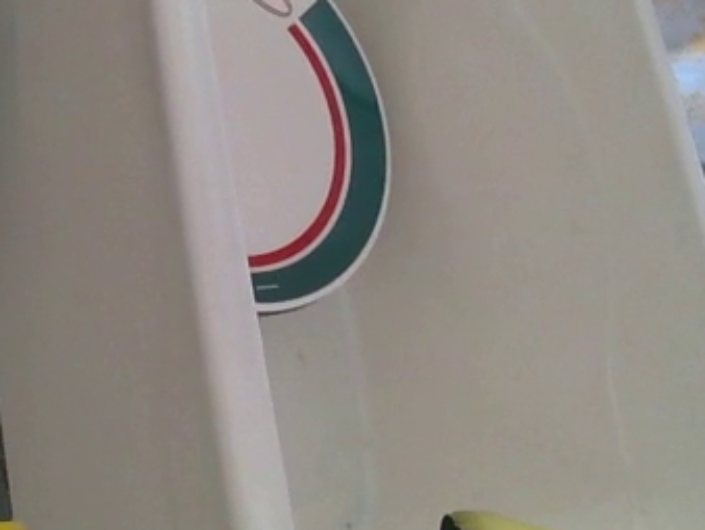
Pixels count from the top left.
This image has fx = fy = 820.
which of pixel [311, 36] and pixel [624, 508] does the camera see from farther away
Pixel [311, 36]
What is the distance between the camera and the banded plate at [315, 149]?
Around 381 mm
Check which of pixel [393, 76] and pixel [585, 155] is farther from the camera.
Pixel [393, 76]
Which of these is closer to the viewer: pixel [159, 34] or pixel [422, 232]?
Pixel [159, 34]
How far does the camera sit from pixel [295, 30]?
Around 386 mm
